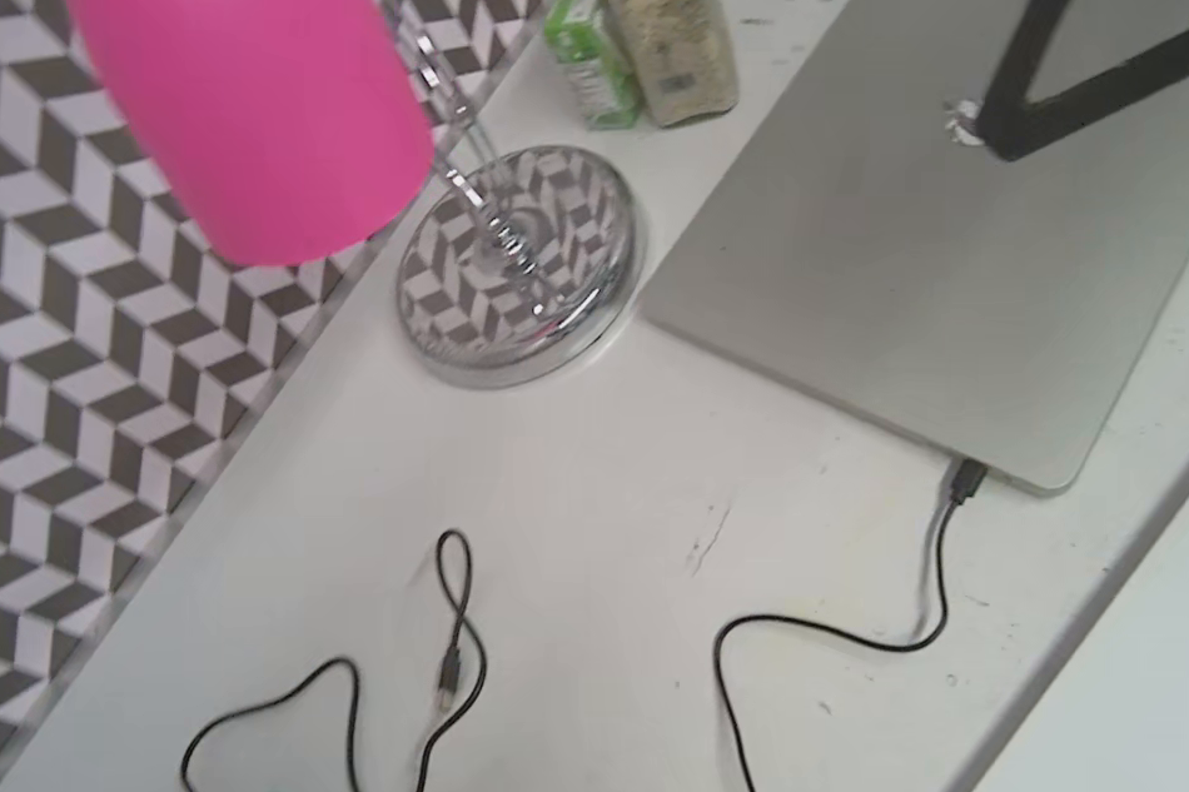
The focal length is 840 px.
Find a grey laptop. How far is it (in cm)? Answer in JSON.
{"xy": [949, 287], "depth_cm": 35.2}
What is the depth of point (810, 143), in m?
0.413
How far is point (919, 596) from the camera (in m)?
0.314
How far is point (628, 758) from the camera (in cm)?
32.4
